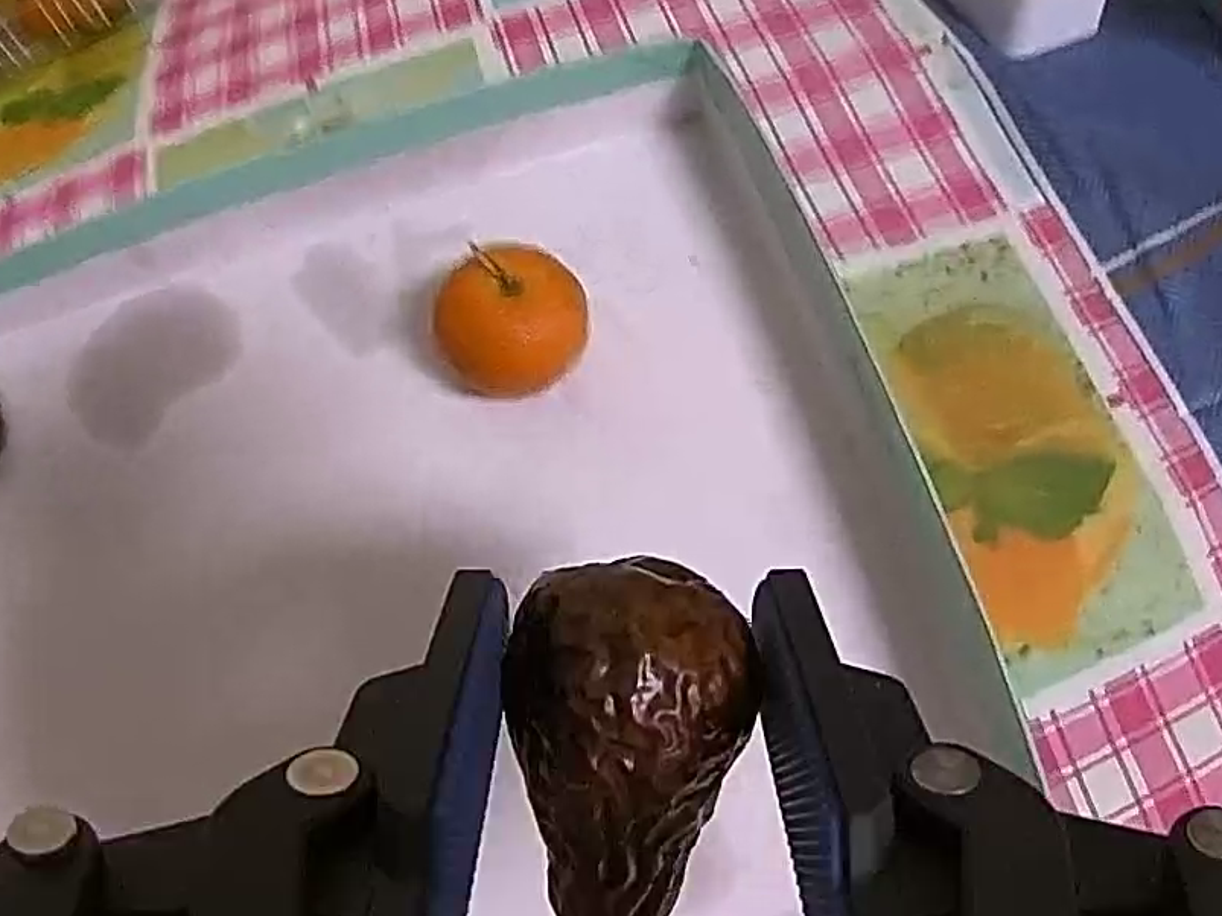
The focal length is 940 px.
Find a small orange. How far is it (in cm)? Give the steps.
Position in the image: (512, 318)
Edge pixels: (429, 321), (591, 321)
Apparent size = 591 - 429 = 162 px
Physical size ≈ 3.5 cm
Distance from the camera = focal length * physical size / apparent size = 940 * 3.5 / 162 = 20.3 cm
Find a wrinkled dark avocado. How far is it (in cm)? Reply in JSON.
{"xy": [633, 737], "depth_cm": 8.9}
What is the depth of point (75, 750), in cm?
18.0
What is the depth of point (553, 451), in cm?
20.7
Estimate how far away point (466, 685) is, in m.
0.090
